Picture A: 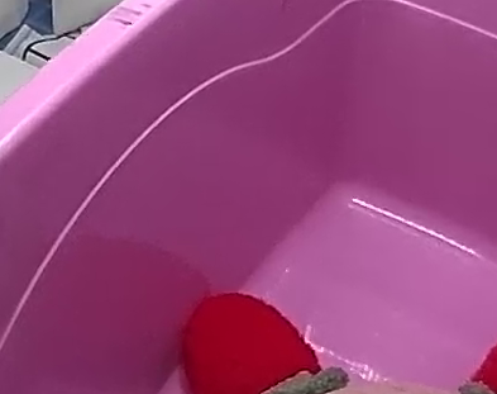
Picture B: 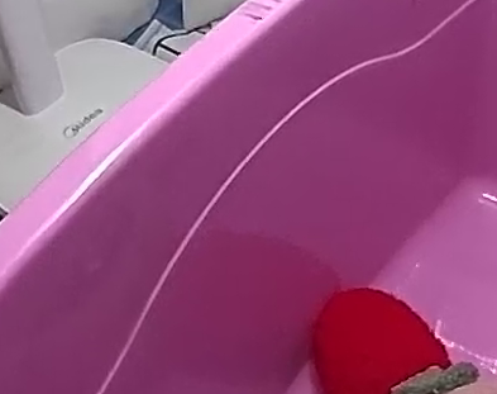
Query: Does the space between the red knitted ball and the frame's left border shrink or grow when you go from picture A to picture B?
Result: grow
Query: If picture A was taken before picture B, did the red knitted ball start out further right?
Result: no
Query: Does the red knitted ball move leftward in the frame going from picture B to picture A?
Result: yes
